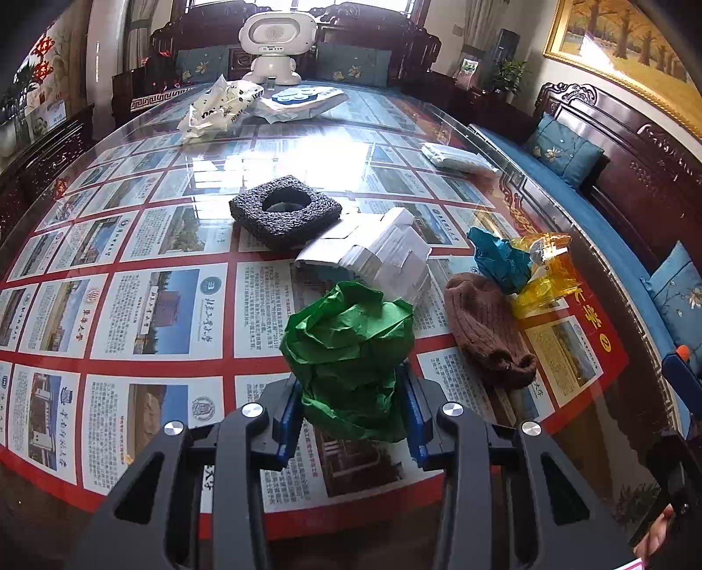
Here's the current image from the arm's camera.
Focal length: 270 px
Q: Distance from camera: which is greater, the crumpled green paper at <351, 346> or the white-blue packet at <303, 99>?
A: The white-blue packet
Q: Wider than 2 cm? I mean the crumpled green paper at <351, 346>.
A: Yes
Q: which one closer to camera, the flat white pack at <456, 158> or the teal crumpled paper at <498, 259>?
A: The teal crumpled paper
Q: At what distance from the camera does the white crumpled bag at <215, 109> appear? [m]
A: 0.296 m
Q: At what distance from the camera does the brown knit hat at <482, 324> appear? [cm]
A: 16.3 cm
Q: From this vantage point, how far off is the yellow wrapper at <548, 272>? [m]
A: 0.159 m
